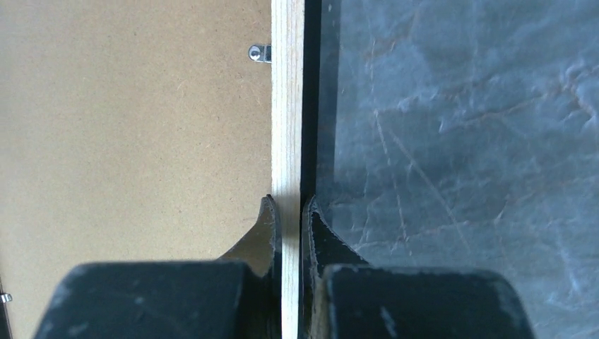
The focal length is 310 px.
The point at (176,17) is at a depth of 16.7 centimeters.
Looking at the point at (47,241) and the point at (451,229), the one further back is the point at (47,241).
The photo places the point at (80,244) at a depth of 23.8 centimeters.
